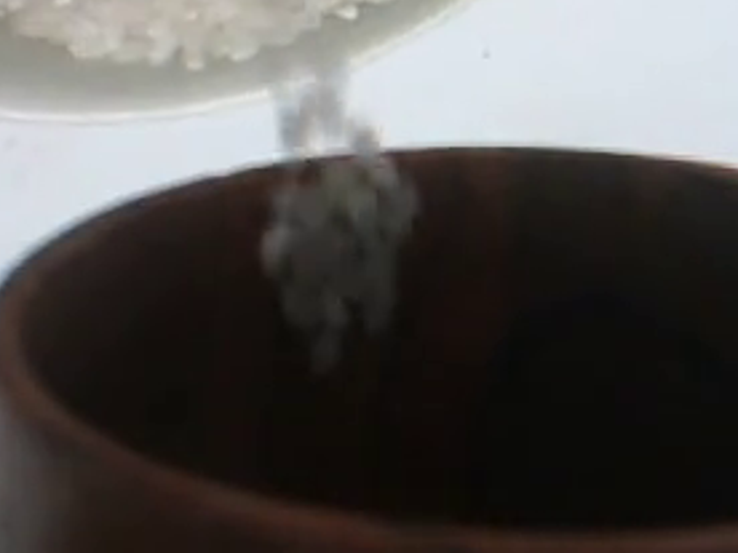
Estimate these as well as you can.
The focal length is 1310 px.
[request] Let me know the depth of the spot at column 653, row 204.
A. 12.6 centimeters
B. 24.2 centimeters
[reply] A.
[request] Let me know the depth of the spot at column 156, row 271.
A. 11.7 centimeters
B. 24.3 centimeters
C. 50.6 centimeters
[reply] A.
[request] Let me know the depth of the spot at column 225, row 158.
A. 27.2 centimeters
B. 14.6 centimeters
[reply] A.
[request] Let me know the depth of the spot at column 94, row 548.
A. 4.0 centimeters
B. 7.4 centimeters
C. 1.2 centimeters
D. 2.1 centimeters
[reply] B.
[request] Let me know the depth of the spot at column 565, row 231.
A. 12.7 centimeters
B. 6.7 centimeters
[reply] A.
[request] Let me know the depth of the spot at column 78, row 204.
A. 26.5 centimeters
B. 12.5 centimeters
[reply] A.
